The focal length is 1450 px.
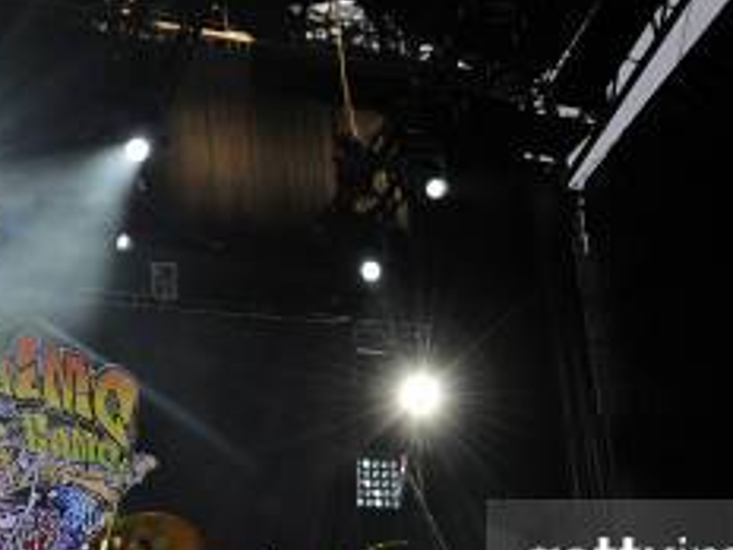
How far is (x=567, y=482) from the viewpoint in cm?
939

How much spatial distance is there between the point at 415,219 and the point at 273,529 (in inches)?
102

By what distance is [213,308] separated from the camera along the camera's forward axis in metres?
10.5

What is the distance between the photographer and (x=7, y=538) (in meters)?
9.45

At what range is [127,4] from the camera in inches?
378

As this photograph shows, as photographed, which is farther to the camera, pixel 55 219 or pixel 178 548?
pixel 55 219

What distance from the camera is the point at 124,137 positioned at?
9.97 metres

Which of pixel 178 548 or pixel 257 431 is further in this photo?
pixel 257 431

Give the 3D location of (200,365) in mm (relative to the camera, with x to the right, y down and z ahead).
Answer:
(-1191, 647, 10334)

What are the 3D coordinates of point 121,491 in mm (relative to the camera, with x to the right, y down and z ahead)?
(-1702, 1502, 9940)

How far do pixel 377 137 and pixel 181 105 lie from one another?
1.58m

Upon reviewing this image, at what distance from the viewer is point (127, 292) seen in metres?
10.3

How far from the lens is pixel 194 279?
1054 centimetres

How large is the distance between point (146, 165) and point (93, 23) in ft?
3.97

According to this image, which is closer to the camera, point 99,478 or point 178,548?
point 178,548

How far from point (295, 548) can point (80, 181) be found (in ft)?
9.92

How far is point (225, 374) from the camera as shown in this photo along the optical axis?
34.1 ft

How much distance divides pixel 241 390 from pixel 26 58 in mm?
2760

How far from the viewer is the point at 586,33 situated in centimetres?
994

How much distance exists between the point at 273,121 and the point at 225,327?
175 centimetres

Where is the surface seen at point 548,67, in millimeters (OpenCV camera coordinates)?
(1226, -1394, 10013)
